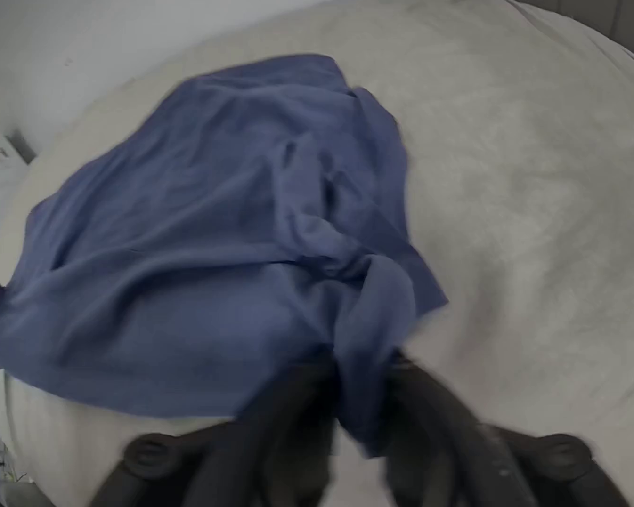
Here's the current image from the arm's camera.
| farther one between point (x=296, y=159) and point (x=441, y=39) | point (x=441, y=39) |
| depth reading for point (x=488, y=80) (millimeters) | 179 |
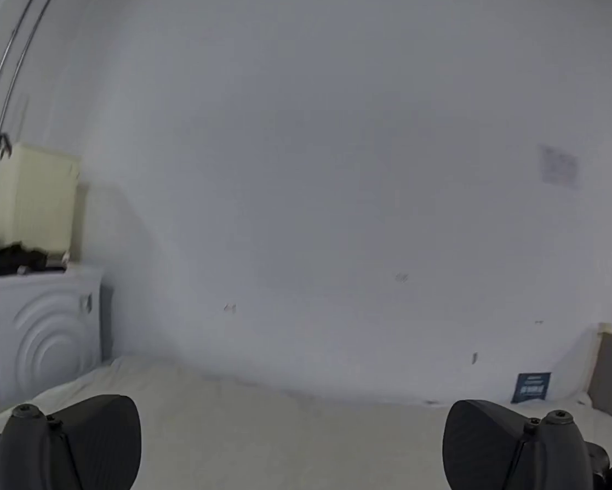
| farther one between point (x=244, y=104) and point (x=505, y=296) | point (x=244, y=104) |
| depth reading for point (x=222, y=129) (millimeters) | 1230 |
